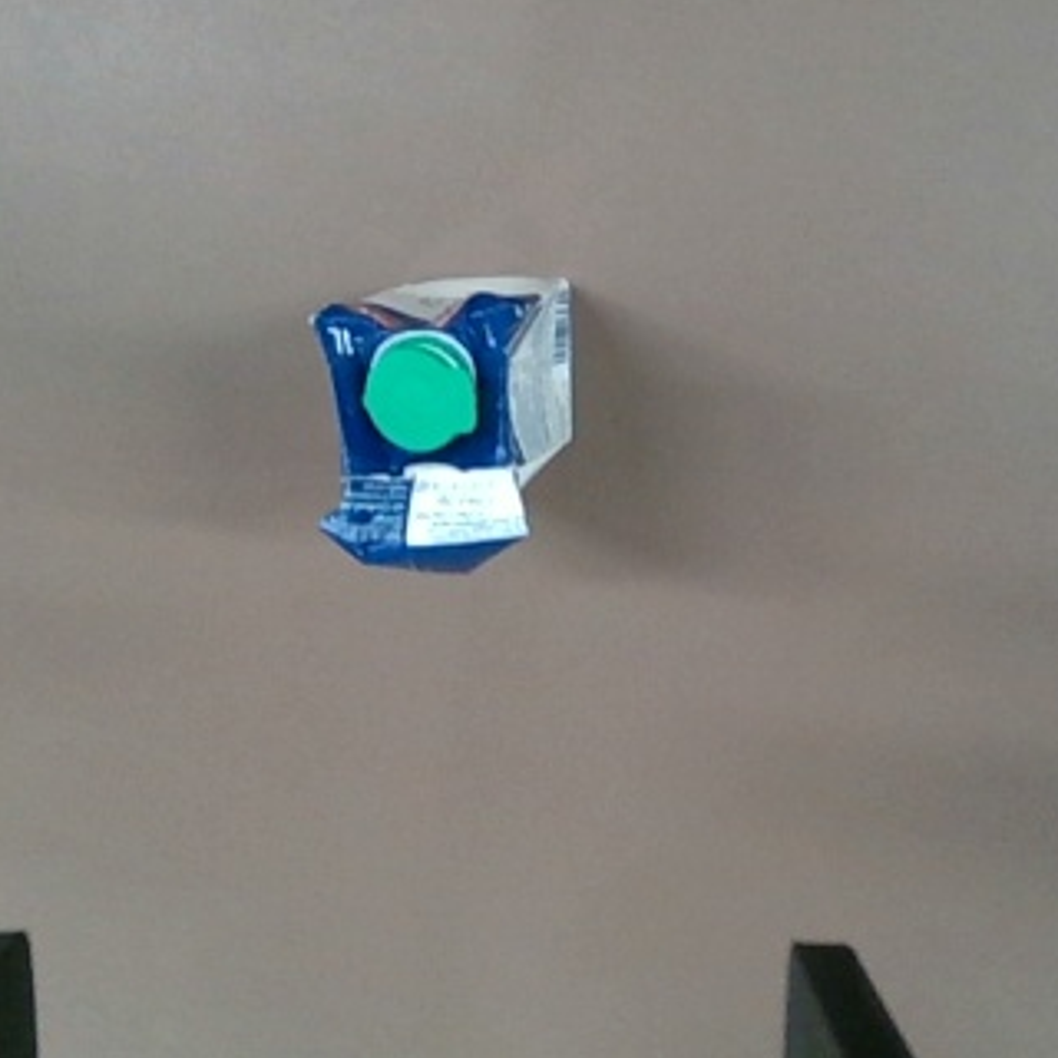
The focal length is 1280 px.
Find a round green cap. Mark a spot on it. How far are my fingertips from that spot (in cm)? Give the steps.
Where the fingertips would meet: pixel (423, 973), depth ≈ 16.4 cm
Round green cap: pixel (418, 388), depth ≈ 36.3 cm
Forward = object depth - fingertip depth = 36.3 - 16.4 = 19.9 cm
Right of the fingertips ≈ -1.5 cm
Down from the fingertips ≈ -9.4 cm
Total distance = √(forward² + right² + down²) = √(19.9² + (-1.5)² + (-9.4)²) = 22.1 cm
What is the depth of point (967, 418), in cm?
54.2
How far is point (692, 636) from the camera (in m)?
0.576
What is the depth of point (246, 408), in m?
0.576
